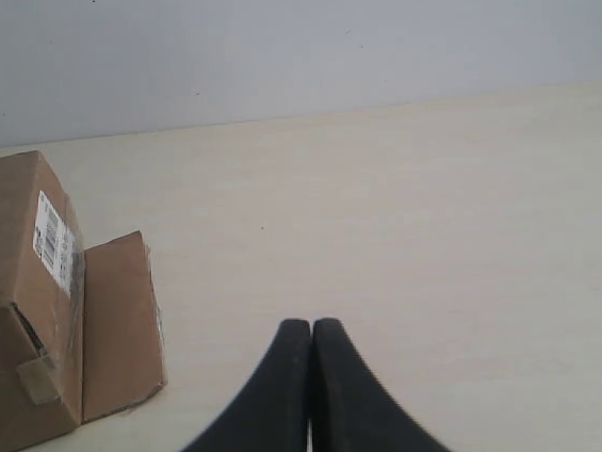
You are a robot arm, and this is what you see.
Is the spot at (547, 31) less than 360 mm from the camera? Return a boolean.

False

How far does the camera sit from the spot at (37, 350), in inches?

11.1 in

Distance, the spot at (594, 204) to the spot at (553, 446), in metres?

0.243 m

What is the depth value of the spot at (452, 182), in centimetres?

49.8 cm

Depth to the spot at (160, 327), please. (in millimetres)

384 mm

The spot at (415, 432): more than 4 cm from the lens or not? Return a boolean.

True

